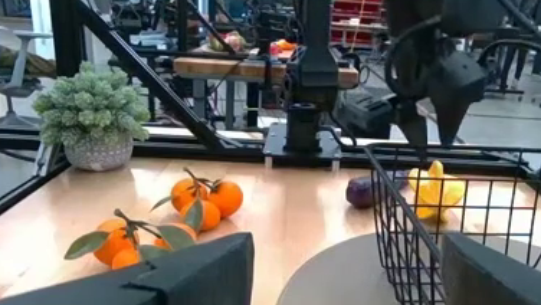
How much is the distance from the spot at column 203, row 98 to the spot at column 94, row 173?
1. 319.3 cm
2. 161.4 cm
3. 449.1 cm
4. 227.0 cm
2
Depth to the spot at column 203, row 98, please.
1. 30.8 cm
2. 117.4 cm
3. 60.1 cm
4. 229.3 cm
4
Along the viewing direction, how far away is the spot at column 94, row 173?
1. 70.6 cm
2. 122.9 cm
1
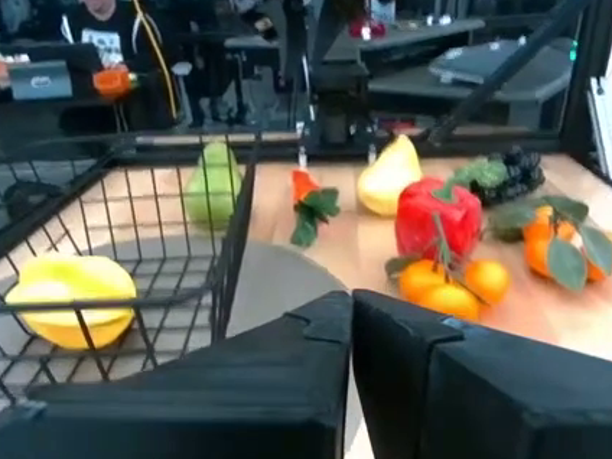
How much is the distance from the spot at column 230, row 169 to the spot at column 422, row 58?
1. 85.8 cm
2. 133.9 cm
1
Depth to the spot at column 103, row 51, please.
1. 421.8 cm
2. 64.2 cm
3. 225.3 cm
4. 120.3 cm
3
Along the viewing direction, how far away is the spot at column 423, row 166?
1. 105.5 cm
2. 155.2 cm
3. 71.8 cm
3
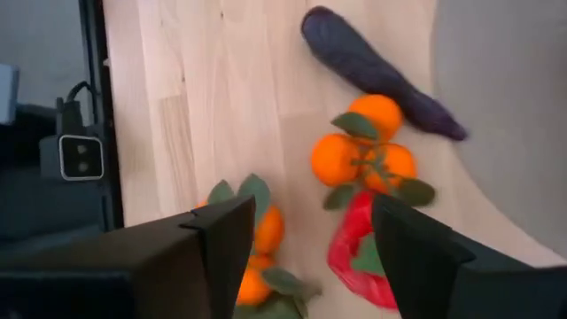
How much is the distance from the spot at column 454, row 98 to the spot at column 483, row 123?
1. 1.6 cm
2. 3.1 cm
2
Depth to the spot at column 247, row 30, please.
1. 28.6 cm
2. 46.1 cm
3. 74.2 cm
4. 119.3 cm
1
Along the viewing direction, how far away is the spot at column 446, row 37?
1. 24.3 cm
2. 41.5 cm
1
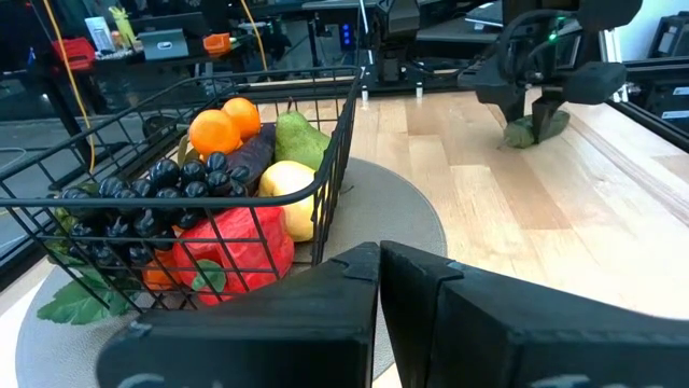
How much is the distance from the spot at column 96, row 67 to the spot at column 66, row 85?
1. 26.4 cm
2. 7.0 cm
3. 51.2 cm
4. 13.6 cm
3
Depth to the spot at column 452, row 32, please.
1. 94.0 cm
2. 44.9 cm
1
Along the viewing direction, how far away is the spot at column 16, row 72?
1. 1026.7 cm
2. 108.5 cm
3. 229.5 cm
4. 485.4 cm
3
